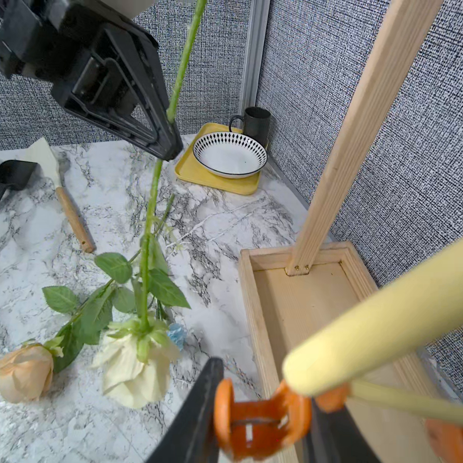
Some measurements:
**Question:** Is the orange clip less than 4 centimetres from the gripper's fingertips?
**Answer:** Yes

